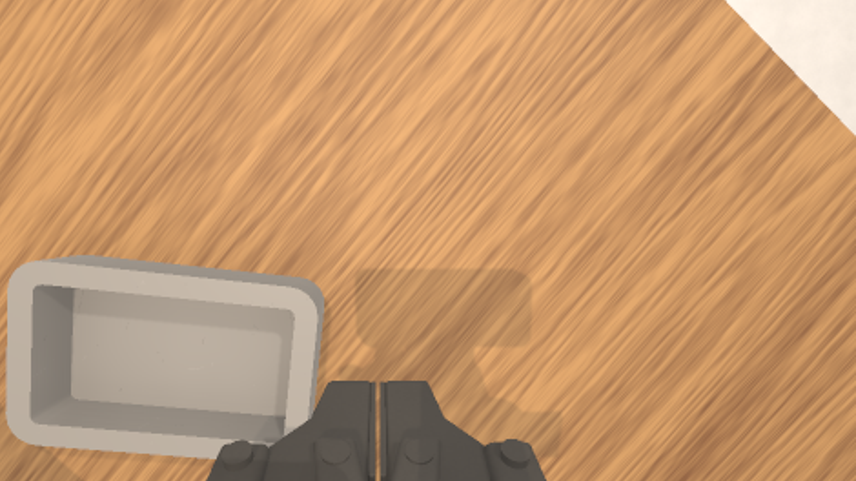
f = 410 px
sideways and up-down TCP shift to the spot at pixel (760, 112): Right: 0.154 m, up: 0.059 m
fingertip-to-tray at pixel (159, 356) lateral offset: Left: 0.086 m
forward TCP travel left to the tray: 0.067 m
